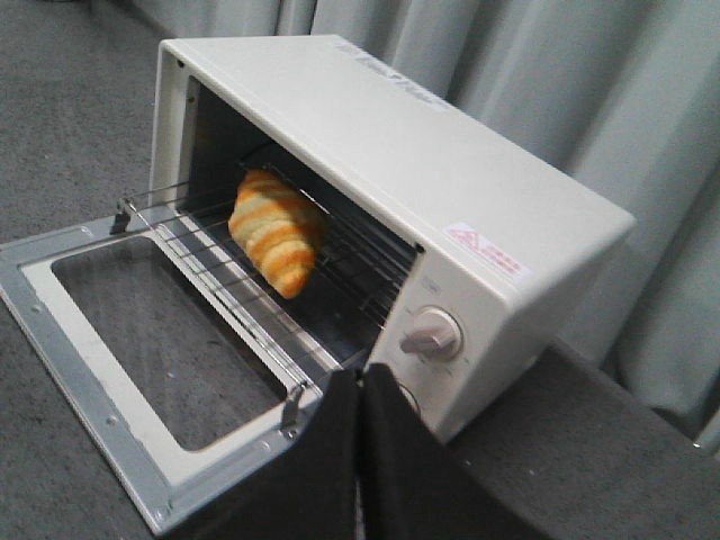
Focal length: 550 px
Input: Depth comparison between point <352, 439> and point <690, 110>: which is farther?
Output: Point <690, 110>
Input: dist point <352, 439> to point <618, 428>?
Output: 0.550 metres
Input: What's the length of the vector from point <568, 450> to point <43, 322>?
Output: 0.452 metres
Input: Can you tell me which is farther away, point <315, 426> or point <568, 450>?
Output: Point <568, 450>
Input: Estimate how far from the lens point <43, 322> is.
Output: 0.405 metres
